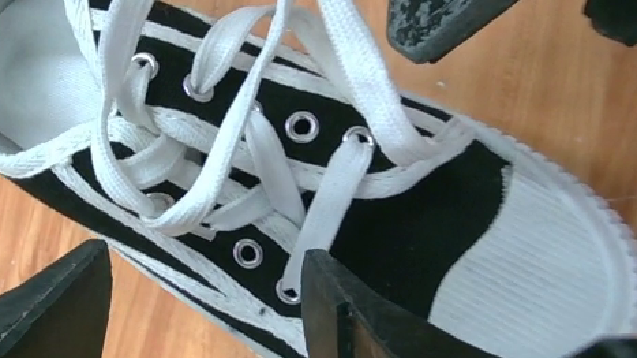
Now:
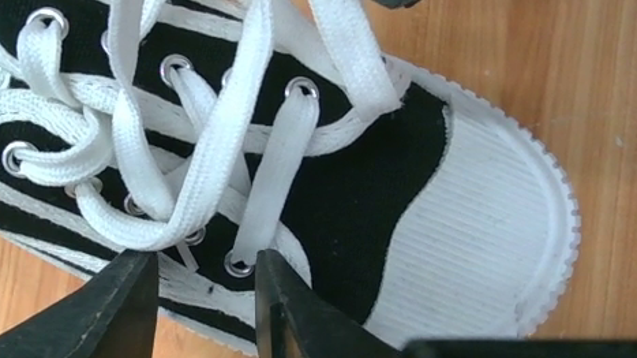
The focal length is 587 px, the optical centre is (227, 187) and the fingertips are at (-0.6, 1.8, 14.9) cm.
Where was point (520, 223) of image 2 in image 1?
[574, 290]
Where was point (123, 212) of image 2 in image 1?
[189, 227]
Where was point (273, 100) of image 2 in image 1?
[330, 144]
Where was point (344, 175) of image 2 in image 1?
[399, 222]
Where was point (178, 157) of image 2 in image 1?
[242, 187]
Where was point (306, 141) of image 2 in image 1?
[356, 184]
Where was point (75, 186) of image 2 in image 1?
[150, 200]
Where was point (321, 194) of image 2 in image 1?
[373, 237]
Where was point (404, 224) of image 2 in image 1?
[453, 276]
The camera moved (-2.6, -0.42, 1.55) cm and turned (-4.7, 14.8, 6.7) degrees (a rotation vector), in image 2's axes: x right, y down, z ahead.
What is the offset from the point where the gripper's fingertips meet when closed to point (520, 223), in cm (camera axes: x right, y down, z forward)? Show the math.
In image 1: (574, 290)
Lens distortion: small
With the camera's turn undone = (574, 290) rotated by (4.7, -14.8, -6.7) degrees = (397, 204)
Shift in x = 397 - 520 = -123 px
Pixels from centre = 397 - 227 = 170 px
Depth = (focal length * move right - pixels from centre * move ahead) / shift = (587 * (-2.6) - 170 * 1.55) / (-123) = (-1526.2 - 263.5) / (-123) = -1789.7 / (-123) = 14.6 cm
Right of the camera = (x - centre x) * depth / focal length = (520 - 227) * 14.6 / 587 = 7.3 cm
Down from the camera = (y - centre y) * depth / focal length = (223 - 187) * 14.6 / 587 = 0.9 cm
From the fingertips = (right, down, depth) - fingertips = (7.3, 0.9, 14.6) - (-0.6, 1.8, 14.9) = (7.9, -0.9, -0.3) cm
Would the fingertips close on that exact spot? no
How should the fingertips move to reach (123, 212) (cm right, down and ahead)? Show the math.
In image 1: (189, 227)
Lens distortion: small
With the camera's turn undone = (189, 227) rotated by (4.7, -14.8, -6.7) degrees = (34, 193)
Shift in x = 34 - 123 = -89 px
Pixels from centre = 34 - 227 = -193 px
Depth = (focal length * move right - pixels from centre * move ahead) / shift = (587 * (-2.6) - (-193) * 1.55) / (-89) = (-1526.2 - (-299.15)) / (-89) = -1227.05 / (-89) = 13.8 cm
Right of the camera = (x - centre x) * depth / focal length = (123 - 227) * 13.8 / 587 = -2.4 cm
Down from the camera = (y - centre y) * depth / focal length = (212 - 187) * 13.8 / 587 = 0.6 cm
From the fingertips = (right, down, depth) - fingertips = (-2.4, 0.6, 13.8) - (-0.6, 1.8, 14.9) = (-1.8, -1.2, -1.1) cm
Would the fingertips close on that exact spot? maybe
